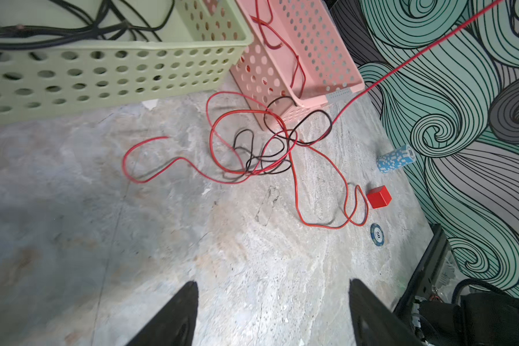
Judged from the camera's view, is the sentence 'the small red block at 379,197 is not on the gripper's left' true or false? True
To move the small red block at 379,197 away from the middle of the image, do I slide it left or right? Right
